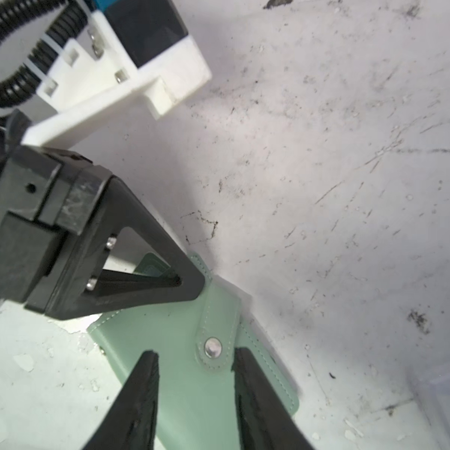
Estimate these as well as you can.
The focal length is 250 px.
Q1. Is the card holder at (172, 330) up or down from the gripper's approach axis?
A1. Down

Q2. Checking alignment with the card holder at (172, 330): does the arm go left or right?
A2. Left

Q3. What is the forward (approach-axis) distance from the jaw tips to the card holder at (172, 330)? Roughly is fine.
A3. 5 cm

